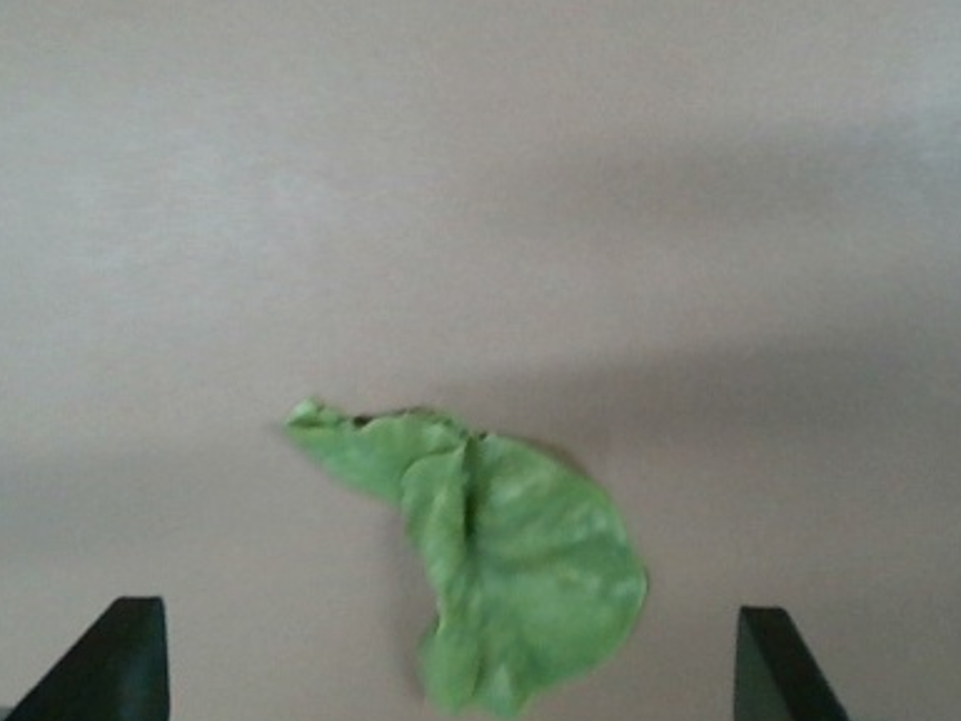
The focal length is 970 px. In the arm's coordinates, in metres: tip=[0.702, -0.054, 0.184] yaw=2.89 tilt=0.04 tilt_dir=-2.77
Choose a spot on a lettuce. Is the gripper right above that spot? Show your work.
Lettuce: pixel (495, 555)
Going straight down, the gripper lands at: (469, 422)
Offset right in the image ~ 0.008 m
Offset up in the image ~ -0.047 m
Image right, in the arm's axes = (cos(yaw), sin(yaw)) = (cos(2.89), sin(2.89)) = (-0.969, 0.249)
Image up, in the arm's axes = (-sin(yaw), cos(yaw)) = (-0.249, -0.969)
Move = offset right * image right + offset up * image up = 0.008 * (-0.969, 0.249) + (-0.047) * (-0.249, -0.969) = (0.004, 0.048) m
Goal = tip + move = (0.702, -0.054) + (0.004, 0.048) = (0.706, -0.006) m
Length of the move = sqrt(0.004**2 + 0.048**2) = 0.048 m
Lined up (within 0.02 m)? 0.048 >= 0.02, so no
